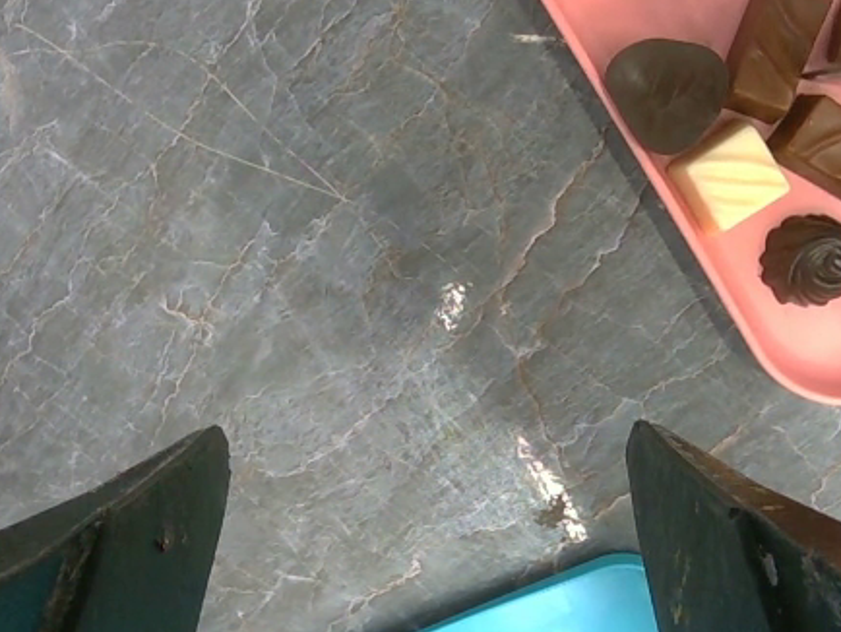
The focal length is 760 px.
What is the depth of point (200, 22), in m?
0.249
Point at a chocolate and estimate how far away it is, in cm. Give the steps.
Pixel: (667, 84)
Opposite edges: (624, 120), (719, 56)
Size in pixels = sqrt((719 - 624)^2 + (120 - 56)^2) = 115 px
Real size: about 3.0 cm
Distance from the camera = focal length * real size / size in pixels = 760 * 3.0 / 115 = 19.8 cm
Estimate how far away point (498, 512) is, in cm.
27.2
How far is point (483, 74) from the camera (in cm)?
24.1
